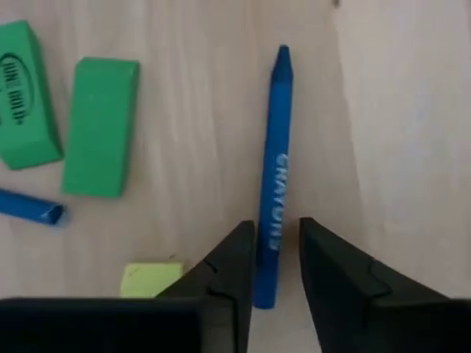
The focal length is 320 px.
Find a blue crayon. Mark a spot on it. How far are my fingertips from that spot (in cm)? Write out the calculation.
Where the fingertips would meet: at (274, 232), depth ≈ 10.9 cm
Blue crayon: at (271, 176), depth ≈ 10.4 cm
Ahead = object depth − fingertip depth = 10.4 − 10.9 = -0.5 cm
Right of the fingertips ≈ -0.2 cm
Down from the fingertips ≈ -1.9 cm
Total distance = √(ahead² + right² + down²) = √((-0.5)² + (-0.2)² + (-1.9)²) = 2.0 cm
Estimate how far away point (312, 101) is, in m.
0.109
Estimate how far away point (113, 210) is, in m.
0.111
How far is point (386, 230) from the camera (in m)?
0.109
